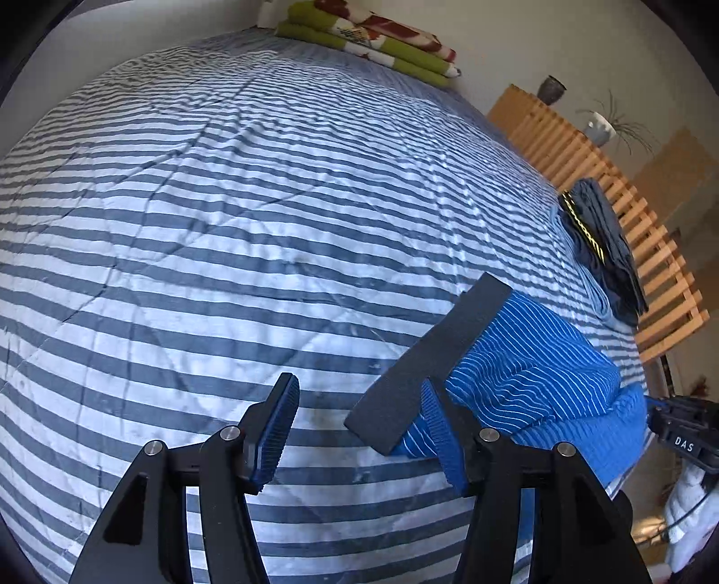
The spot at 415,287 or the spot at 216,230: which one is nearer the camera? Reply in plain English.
Comparing how far the spot at 415,287 and the spot at 216,230 are from the camera, the nearer is the spot at 216,230.
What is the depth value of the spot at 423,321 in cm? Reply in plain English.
From where the picture was taken, the spot at 423,321 is about 19.9cm away.
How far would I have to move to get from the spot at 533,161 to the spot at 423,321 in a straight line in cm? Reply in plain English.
The 3D distance between the spot at 533,161 and the spot at 423,321 comes to 115.4cm.
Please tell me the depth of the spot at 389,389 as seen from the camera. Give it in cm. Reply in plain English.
The camera is separated from the spot at 389,389 by 15.9cm.
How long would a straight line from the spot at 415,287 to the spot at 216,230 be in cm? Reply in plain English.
The distance separating the spot at 415,287 and the spot at 216,230 is roughly 15.4cm.
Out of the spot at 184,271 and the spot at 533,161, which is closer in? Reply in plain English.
Of the spot at 184,271 and the spot at 533,161, the camera is closer to the spot at 184,271.
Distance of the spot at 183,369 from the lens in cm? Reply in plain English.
Seen from the camera, the spot at 183,369 lies at a depth of 12.2cm.
